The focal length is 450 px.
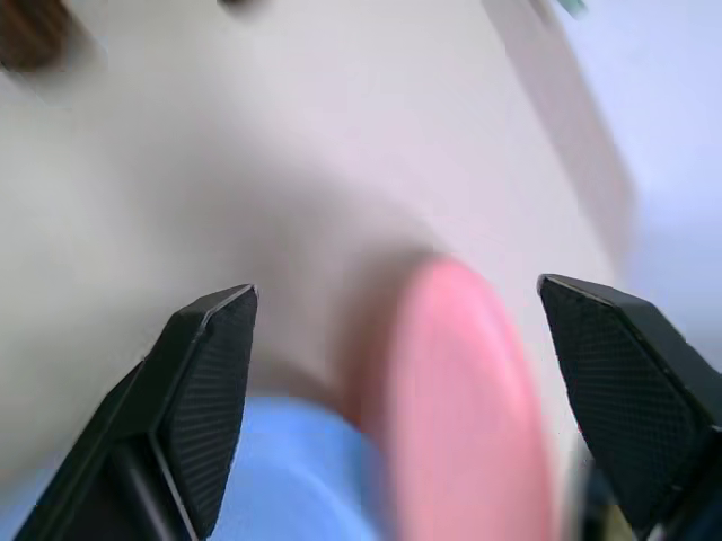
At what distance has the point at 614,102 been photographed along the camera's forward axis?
1.965 ft

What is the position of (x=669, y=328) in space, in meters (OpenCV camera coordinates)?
(0.050, 0.009, 0.069)

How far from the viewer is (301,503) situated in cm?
16.4

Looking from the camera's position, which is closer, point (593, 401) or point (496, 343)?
point (593, 401)

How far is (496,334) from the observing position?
286 mm

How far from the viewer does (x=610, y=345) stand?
7.5 cm

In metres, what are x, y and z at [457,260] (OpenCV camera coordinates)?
(0.067, -0.006, 0.292)

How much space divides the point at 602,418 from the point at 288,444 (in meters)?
0.108

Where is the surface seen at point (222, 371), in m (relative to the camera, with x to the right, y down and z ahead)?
(-0.023, 0.018, 0.078)

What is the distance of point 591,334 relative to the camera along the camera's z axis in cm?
8.1

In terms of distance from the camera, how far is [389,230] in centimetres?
24.9

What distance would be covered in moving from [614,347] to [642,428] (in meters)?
0.013

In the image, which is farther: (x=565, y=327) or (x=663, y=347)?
(x=565, y=327)

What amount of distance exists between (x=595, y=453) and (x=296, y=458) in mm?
106

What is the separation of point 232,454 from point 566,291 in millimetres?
73

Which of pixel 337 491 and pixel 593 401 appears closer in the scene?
pixel 593 401

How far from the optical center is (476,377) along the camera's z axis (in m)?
0.275

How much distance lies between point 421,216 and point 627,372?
0.210 m

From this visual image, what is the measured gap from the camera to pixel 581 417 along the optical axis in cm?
8.7

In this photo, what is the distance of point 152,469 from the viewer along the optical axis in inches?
2.31

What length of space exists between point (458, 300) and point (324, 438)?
127 millimetres

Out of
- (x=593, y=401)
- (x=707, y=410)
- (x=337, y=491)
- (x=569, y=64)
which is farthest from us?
(x=569, y=64)

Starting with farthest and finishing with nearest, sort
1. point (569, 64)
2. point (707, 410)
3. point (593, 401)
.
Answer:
1. point (569, 64)
2. point (593, 401)
3. point (707, 410)
